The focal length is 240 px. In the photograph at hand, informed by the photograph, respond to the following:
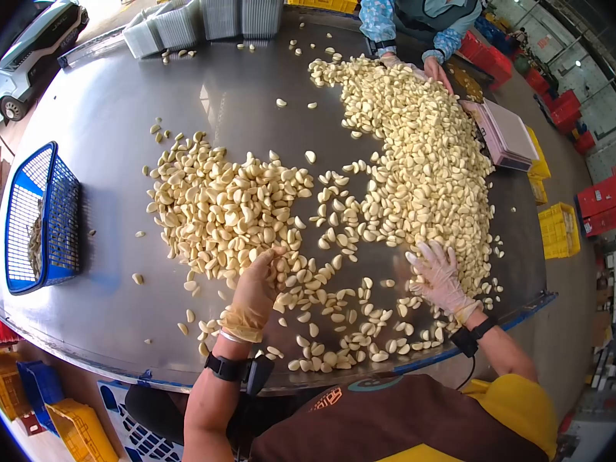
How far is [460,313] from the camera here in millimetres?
399

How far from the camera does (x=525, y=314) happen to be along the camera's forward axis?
0.493 m

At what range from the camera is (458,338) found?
39.4 cm

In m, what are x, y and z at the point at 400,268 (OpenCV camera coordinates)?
(0.233, 0.094, 0.559)

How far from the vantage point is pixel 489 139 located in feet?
2.065

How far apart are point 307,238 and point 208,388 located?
1.129ft

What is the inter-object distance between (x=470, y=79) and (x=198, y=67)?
128.6 cm

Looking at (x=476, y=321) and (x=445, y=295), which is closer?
(x=476, y=321)

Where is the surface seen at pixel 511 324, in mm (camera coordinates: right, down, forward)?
(628, 289, 484)

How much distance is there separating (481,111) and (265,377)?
41.38 inches

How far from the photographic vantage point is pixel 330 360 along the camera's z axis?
0.420m

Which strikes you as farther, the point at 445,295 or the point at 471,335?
the point at 445,295

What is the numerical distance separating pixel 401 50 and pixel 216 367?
183.4 centimetres

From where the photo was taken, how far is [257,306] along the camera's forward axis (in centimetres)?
33.4

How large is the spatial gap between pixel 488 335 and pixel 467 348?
2.42 inches

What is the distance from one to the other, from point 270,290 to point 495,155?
86.1 centimetres

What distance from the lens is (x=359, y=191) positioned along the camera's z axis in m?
0.545

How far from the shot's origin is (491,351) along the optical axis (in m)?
0.308

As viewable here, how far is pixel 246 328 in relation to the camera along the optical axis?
0.314 meters

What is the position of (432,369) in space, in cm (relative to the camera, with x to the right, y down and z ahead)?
(83.7, 94.3, 124.2)
